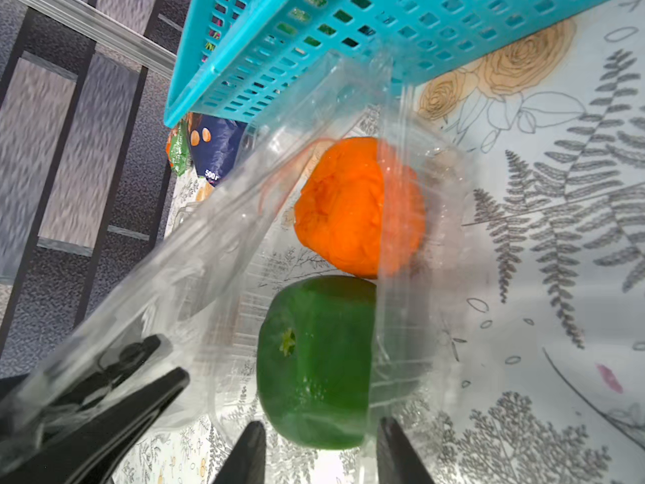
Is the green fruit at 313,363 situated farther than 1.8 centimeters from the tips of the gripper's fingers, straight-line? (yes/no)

yes

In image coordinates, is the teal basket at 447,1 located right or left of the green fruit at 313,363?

right

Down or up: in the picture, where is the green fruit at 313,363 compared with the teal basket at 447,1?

down

